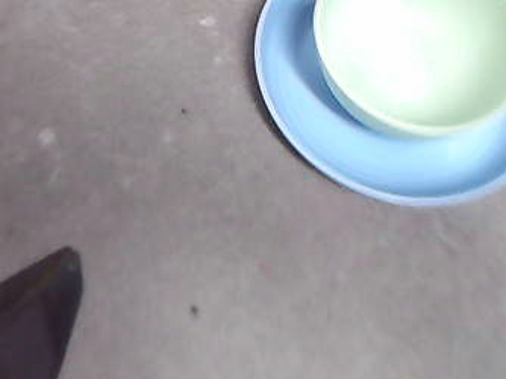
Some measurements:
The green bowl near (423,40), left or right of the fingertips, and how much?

59 mm to the right

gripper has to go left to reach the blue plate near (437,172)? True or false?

False

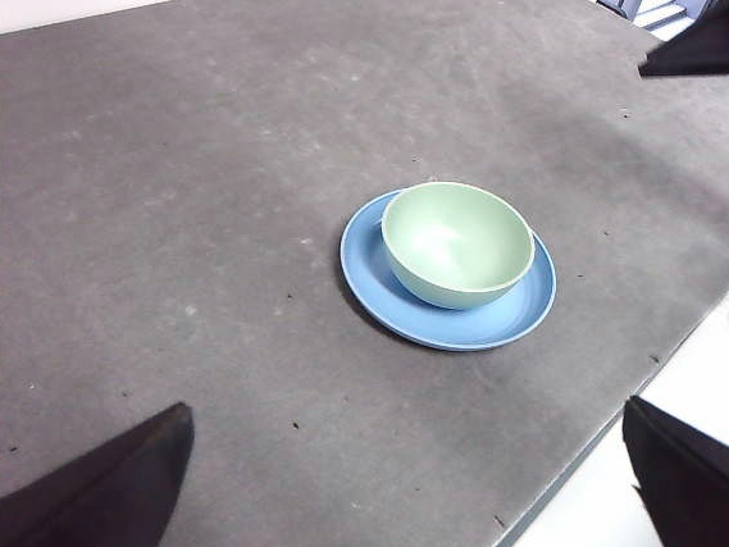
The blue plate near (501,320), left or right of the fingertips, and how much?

80 mm to the right

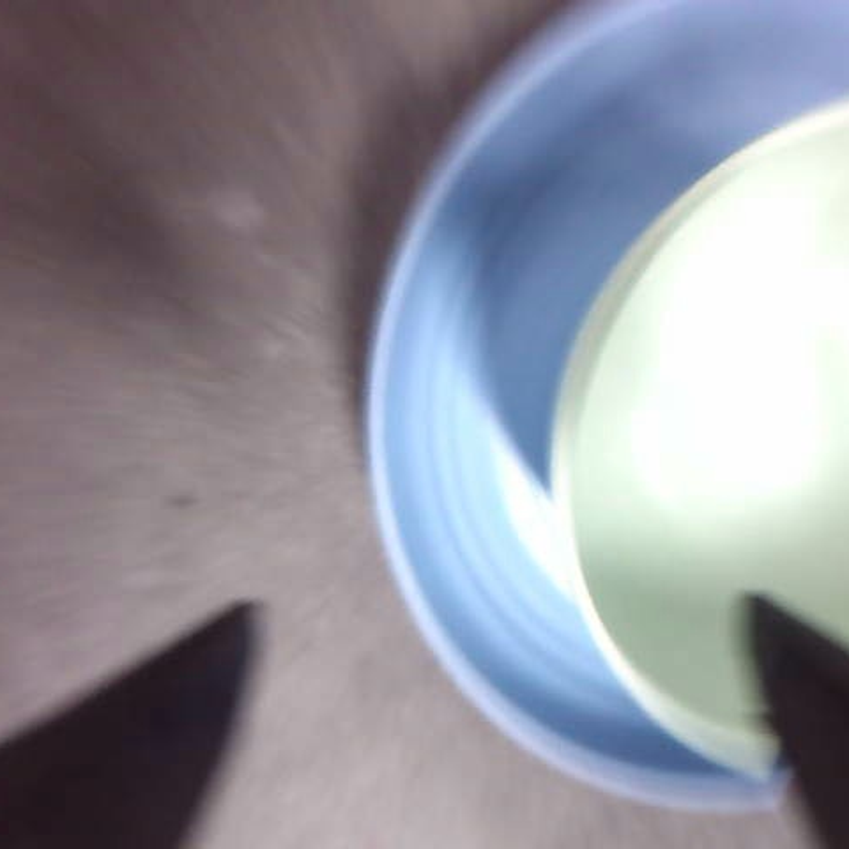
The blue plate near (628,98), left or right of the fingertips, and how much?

26 mm to the right

